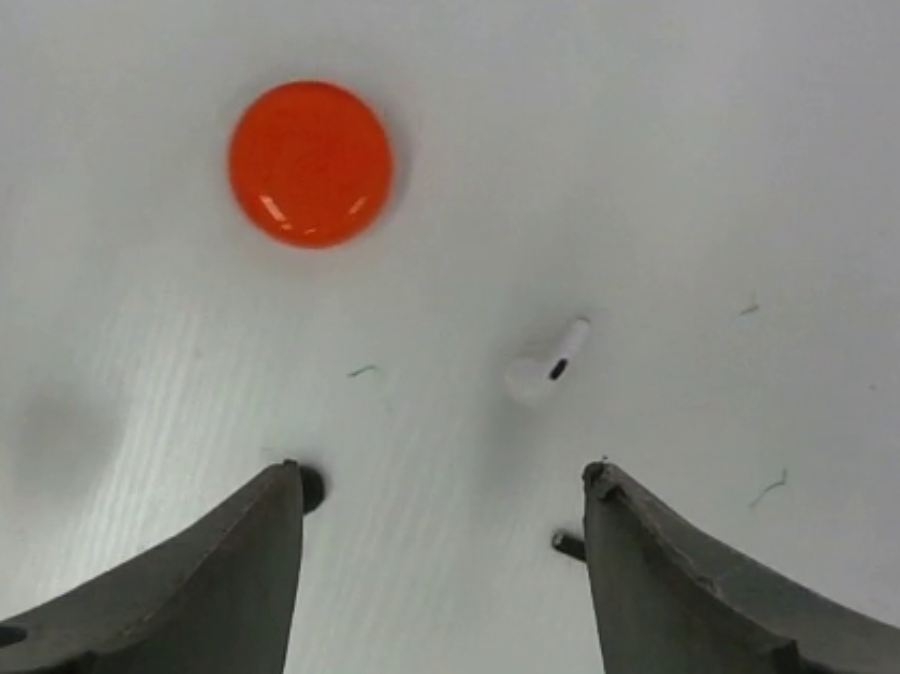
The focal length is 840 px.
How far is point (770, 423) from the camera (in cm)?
27.0
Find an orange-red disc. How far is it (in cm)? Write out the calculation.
Position in the image: (312, 168)
Opposite edges: (228, 164), (392, 164)
Size in pixels = 392 − 228 = 164 px
Physical size ≈ 4.8 cm
Depth = focal length × physical size / size in pixels = 840 × 4.8 / 164 = 24.6 cm
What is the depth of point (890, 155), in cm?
26.7
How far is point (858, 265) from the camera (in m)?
0.27
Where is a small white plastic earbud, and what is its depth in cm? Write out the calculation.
Position in the image: (531, 376)
Opposite edges: (509, 393), (584, 343)
Size in pixels = √((584 − 509)² + (393 − 343)²) = 90 px
Physical size ≈ 2.8 cm
Depth = focal length × physical size / size in pixels = 840 × 2.8 / 90 = 26.1 cm
